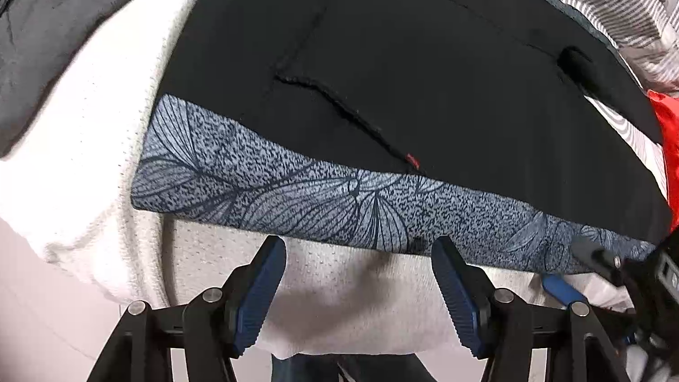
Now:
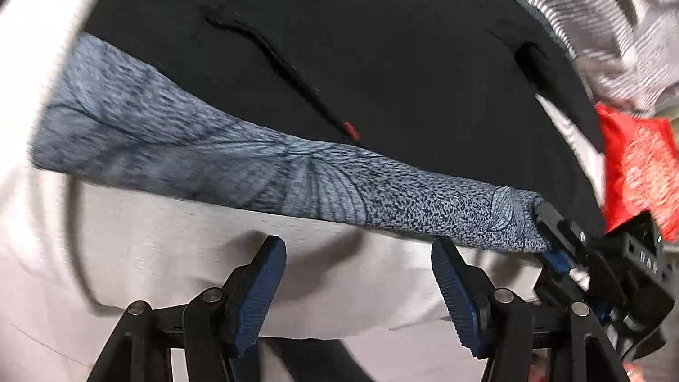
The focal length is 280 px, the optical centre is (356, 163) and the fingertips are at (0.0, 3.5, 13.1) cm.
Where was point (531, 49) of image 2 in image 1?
[572, 53]
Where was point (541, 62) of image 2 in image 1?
[584, 64]
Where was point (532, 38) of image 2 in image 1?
[571, 41]
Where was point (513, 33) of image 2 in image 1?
[551, 40]
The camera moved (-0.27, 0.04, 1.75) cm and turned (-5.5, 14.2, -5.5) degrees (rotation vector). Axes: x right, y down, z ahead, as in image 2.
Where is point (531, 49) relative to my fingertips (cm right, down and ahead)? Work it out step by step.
In image 1: (572, 53)
Lens distortion: too large to triangulate
Depth by eye ≈ 21.9 cm
Right of the camera ≈ 17.2 cm
Down from the camera ≈ -11.3 cm
Offset = (right, down, depth) − fingertips = (17.2, -11.3, 21.9) − (0.0, 3.5, 13.1) = (17.2, -14.8, 8.8) cm
Between the fingers? no
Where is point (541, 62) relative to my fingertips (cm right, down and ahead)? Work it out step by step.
In image 1: (584, 64)
Lens distortion: too large to triangulate
Depth by eye ≈ 23.0 cm
Right of the camera ≈ 19.3 cm
Down from the camera ≈ -10.5 cm
Offset = (right, down, depth) − fingertips = (19.3, -10.5, 23.0) − (0.0, 3.5, 13.1) = (19.3, -14.0, 9.9) cm
Between the fingers? no
